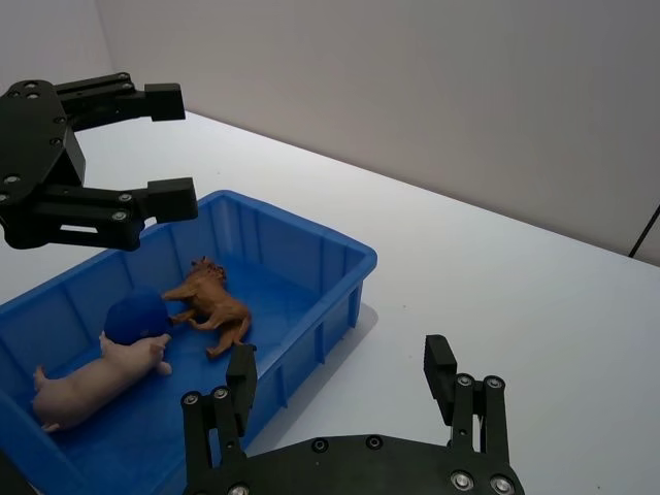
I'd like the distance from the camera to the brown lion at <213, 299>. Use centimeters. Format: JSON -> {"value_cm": 34.1}
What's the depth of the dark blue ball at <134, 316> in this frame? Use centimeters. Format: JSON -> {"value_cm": 30.6}
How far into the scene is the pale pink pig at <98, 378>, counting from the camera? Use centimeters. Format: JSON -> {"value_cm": 27.1}
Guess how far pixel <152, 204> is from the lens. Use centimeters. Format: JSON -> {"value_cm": 17.1}
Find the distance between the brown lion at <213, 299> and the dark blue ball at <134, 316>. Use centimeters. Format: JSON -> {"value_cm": 6.2}
